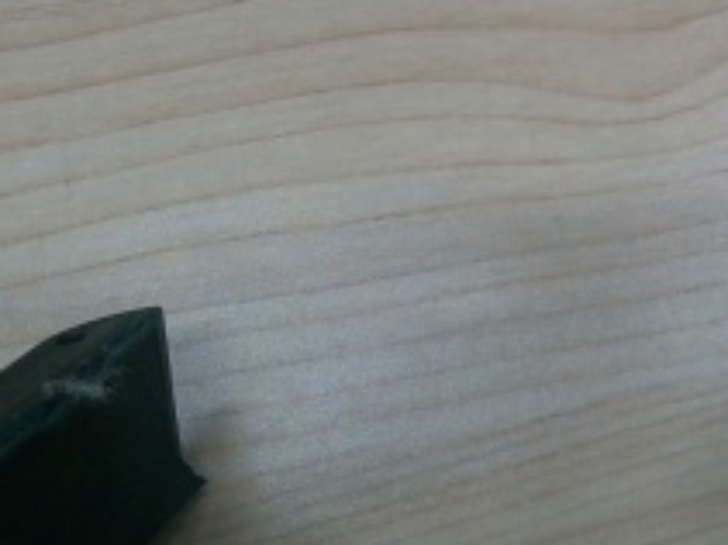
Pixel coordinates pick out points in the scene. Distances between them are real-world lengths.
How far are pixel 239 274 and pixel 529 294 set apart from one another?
1.66 inches

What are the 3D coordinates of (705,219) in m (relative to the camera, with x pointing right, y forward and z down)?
(0.052, 0.108, -0.008)

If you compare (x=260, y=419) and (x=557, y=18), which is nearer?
(x=260, y=419)

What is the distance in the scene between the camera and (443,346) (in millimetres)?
104

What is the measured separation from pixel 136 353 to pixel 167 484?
0.017 m

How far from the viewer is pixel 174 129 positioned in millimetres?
126

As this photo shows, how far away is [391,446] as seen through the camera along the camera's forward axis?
0.321ft

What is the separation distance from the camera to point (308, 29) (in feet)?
0.439

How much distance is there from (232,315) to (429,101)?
0.047 metres

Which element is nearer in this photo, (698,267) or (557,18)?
(698,267)

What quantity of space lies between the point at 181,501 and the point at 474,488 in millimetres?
37

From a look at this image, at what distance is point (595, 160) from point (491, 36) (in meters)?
0.030

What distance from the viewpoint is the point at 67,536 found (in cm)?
6.9

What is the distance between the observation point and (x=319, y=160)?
0.121 m

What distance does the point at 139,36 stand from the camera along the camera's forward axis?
13.7cm

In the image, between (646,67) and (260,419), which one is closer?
(260,419)

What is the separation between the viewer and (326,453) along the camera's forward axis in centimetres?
9.9

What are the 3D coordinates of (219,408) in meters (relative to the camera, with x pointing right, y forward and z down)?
(-0.019, 0.103, 0.018)

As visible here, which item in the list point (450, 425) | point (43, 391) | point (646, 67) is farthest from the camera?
point (646, 67)

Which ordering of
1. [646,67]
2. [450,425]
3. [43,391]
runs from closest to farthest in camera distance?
[43,391] → [450,425] → [646,67]

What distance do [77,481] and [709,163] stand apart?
3.82 inches

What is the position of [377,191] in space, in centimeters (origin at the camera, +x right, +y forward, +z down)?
(0.2, 11.7, -1.2)

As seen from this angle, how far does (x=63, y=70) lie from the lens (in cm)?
13.4
